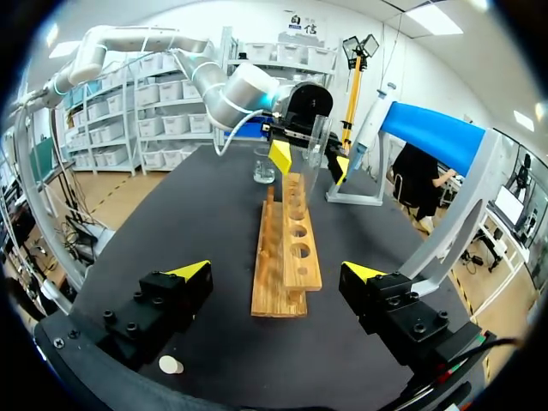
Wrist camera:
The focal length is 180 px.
State how much farther from the camera the spot at 372,100 is than the spot at 156,84.
(a) 0.3 m
(b) 0.5 m
b
State how much farther from the camera the spot at 169,96 is than the spot at 387,131.
(a) 2.3 m
(b) 1.3 m
b
State how much farther from the camera the spot at 159,67 is than the spot at 380,91.
(a) 1.8 m
(b) 1.1 m
b
